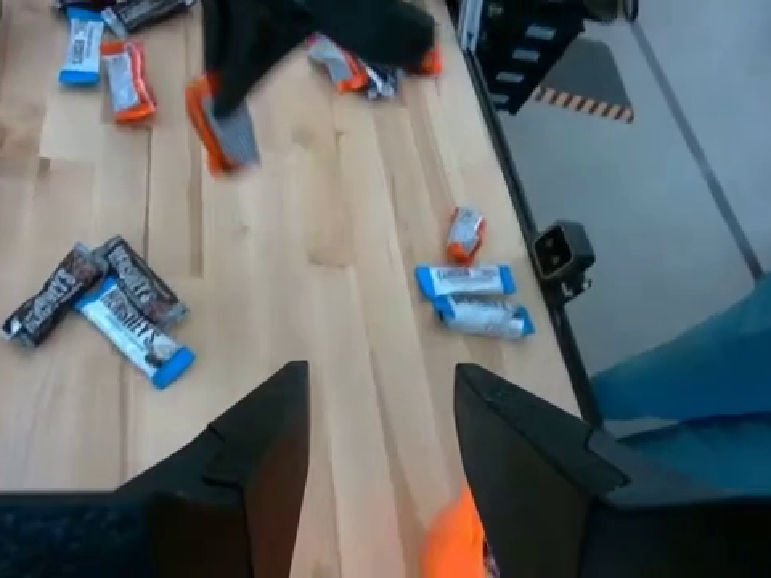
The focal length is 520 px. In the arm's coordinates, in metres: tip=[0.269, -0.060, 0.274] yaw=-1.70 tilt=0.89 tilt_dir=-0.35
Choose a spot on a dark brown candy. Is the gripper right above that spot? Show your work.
Dark brown candy: pixel (34, 320)
Spot straight below the gripper: (244, 523)
Error right in the image ~ -0.156 m
Error up in the image ~ 0.123 m
Image right, in the arm's axes = (cos(yaw), sin(yaw)) = (cos(-1.70), sin(-1.70)) = (-0.129, -0.992)
Image up, in the arm's axes = (-sin(yaw), cos(yaw)) = (0.992, -0.129)
Move = error right * image right + error up * image up = -0.156 * (-0.129, -0.992) + 0.123 * (0.992, -0.129) = (0.142, 0.139) m
New position = tip + move = (0.269, -0.060) + (0.142, 0.139) = (0.411, 0.079) m
Distance to move = sqrt(0.142**2 + 0.139**2) = 0.199 m
Lined up (within 0.02 m)? 0.199 >= 0.02, so no
